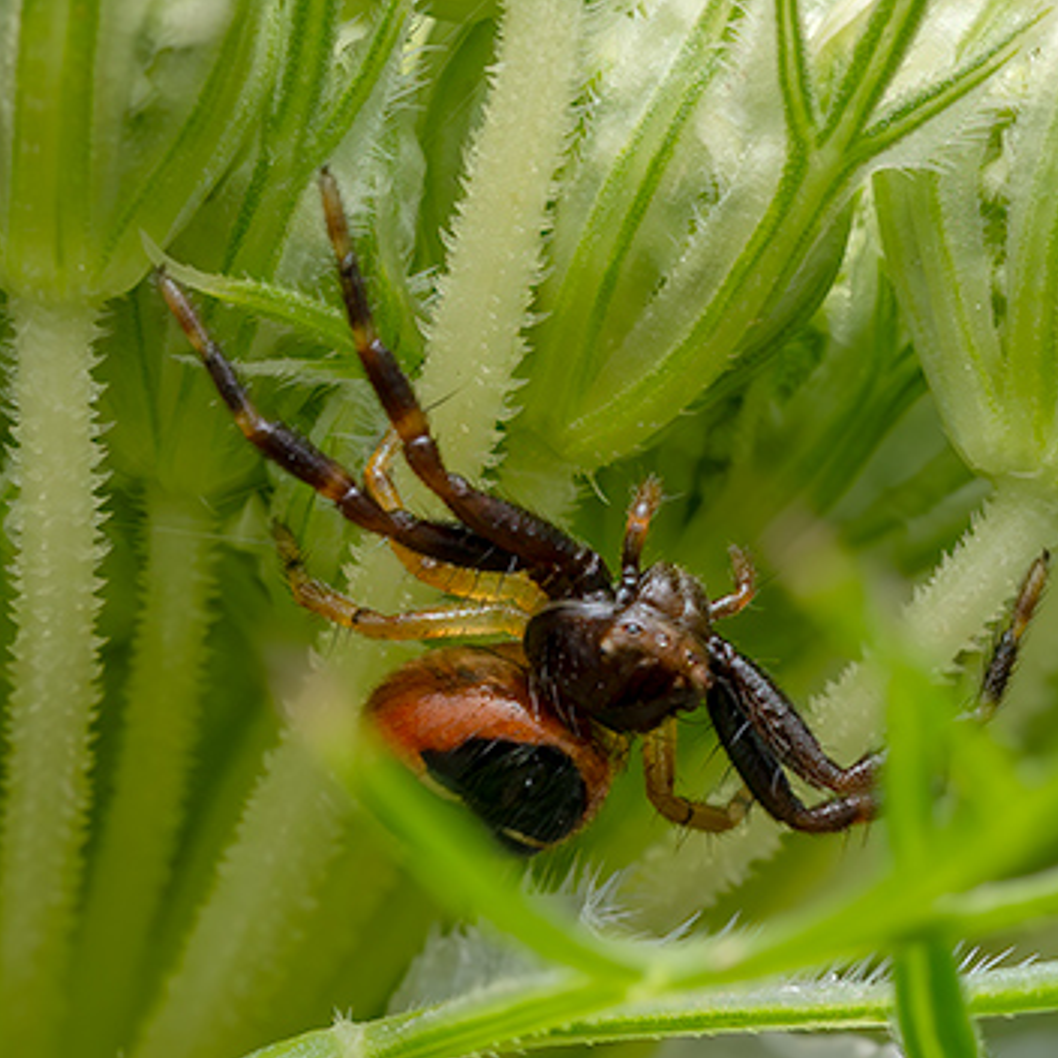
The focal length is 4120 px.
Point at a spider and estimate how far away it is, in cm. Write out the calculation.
Position in the image: (548, 629)
Edge pixels: (157, 287), (849, 828)
Apparent size = √((849 − 157)² + (828 − 287)²) = 878 px
True size ≈ 1.2 cm
Distance = focal length × true size / apparent size = 4120 × 1.2 / 878 = 5.6 cm
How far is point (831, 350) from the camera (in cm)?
5.4
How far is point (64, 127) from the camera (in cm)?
4.8
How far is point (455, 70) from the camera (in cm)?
5.2
